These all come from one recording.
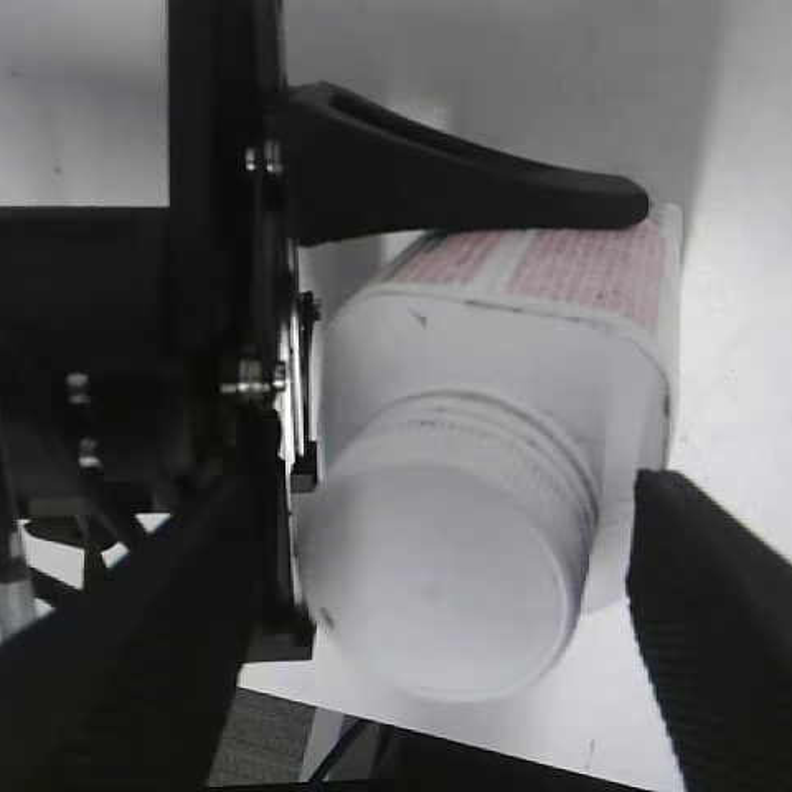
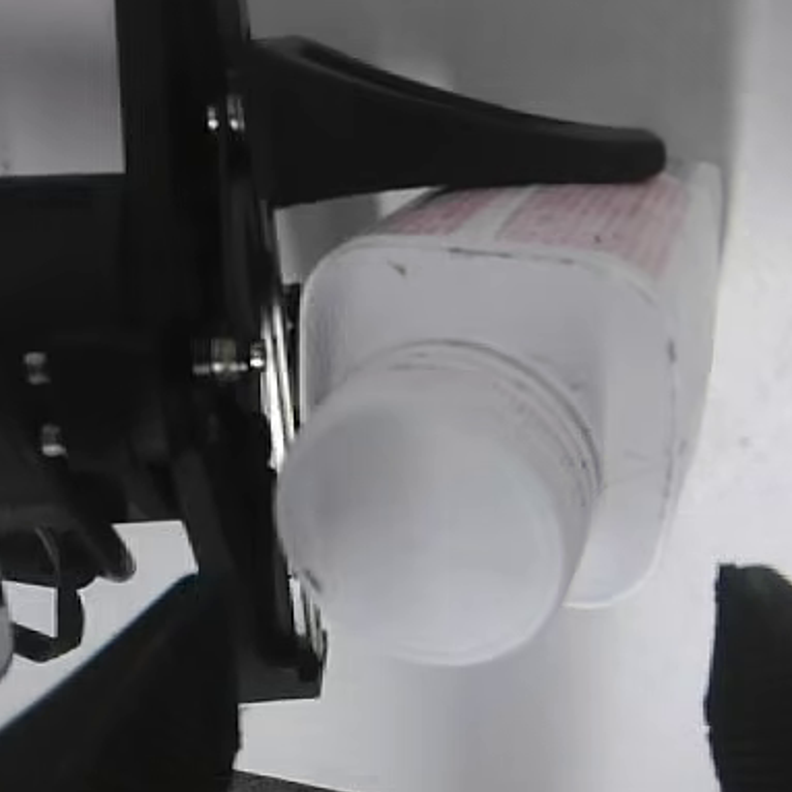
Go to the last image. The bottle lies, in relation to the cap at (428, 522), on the right side of it in the image.
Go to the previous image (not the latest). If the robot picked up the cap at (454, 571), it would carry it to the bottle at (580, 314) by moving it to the right in the frame.
